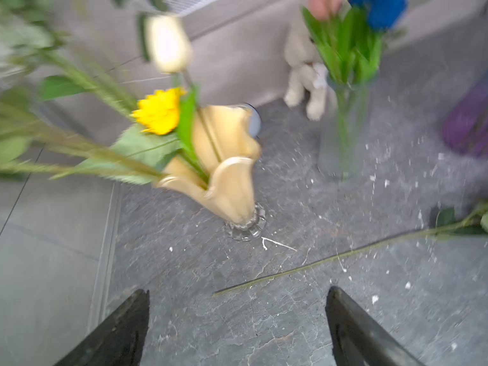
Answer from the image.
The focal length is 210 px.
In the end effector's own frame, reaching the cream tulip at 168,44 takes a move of 6.1cm to the left, 10.5cm up and 15.9cm forward.
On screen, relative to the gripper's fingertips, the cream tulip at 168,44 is higher.
